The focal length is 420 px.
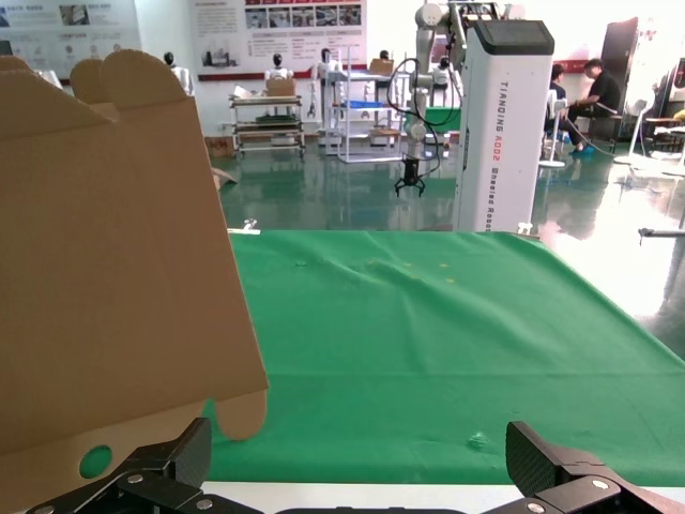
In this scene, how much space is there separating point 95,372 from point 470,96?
1.846 metres

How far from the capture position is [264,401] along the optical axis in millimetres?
363

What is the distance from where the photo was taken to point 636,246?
304.2 centimetres

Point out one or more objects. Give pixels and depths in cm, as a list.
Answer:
- white machine cabinet (502, 122): 174.2 cm

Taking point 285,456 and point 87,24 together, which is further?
point 87,24

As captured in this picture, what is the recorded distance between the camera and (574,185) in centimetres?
469.1

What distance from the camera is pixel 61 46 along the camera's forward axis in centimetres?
625.6

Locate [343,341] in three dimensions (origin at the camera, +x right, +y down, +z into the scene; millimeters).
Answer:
(-2, 96, 496)

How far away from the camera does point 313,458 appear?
33.3 cm

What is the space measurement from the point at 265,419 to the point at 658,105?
22.558ft

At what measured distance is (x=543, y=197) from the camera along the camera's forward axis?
4298 mm

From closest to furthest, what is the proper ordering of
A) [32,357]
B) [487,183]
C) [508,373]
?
[32,357]
[508,373]
[487,183]

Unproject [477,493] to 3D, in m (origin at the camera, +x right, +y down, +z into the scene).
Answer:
(0.097, 0.171, 0.304)

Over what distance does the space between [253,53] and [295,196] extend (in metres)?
3.217

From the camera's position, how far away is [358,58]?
5.975 m

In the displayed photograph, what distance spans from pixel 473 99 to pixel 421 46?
53.4cm

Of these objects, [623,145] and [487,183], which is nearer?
[487,183]

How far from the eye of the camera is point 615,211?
12.517 ft
